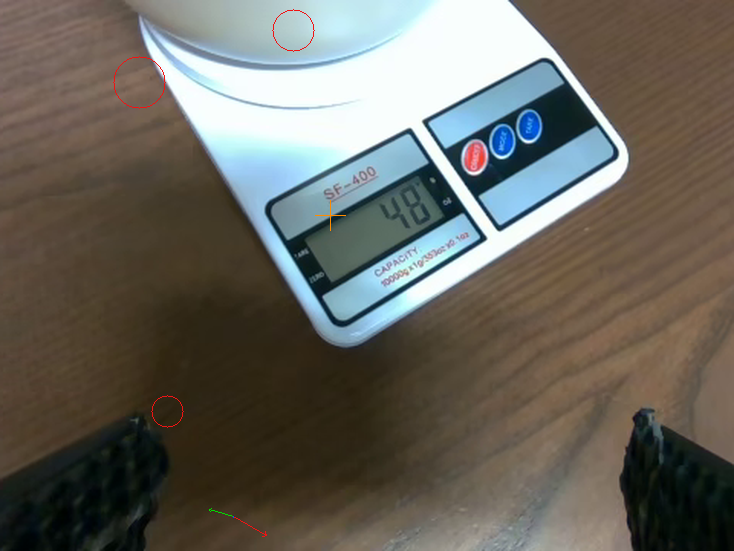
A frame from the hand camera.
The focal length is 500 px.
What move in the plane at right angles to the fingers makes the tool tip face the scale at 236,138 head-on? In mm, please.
Correction is 62 mm left and 36 mm up.
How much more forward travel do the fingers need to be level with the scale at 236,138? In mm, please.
Close to 126 mm.
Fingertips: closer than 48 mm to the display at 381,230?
no
